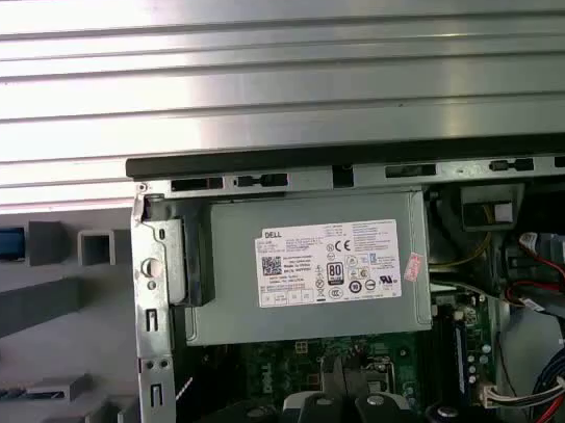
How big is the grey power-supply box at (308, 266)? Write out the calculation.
True size ≈ 11.6 cm
Edges: (213, 273), (427, 258)
Apparent size = √((427 − 213)² + (273 − 258)²) = 215 px
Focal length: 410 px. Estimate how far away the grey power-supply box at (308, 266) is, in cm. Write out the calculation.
Depth = focal length × true size ÷ apparent size = 410 × 11.6 ÷ 215 = 22.1 cm
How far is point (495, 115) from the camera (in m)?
0.388
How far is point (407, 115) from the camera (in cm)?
38.6
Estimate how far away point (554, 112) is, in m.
0.389
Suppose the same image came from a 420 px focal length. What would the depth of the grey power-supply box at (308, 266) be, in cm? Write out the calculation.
Depth = focal length × true size ÷ apparent size = 420 × 11.6 ÷ 215 = 22.7 cm
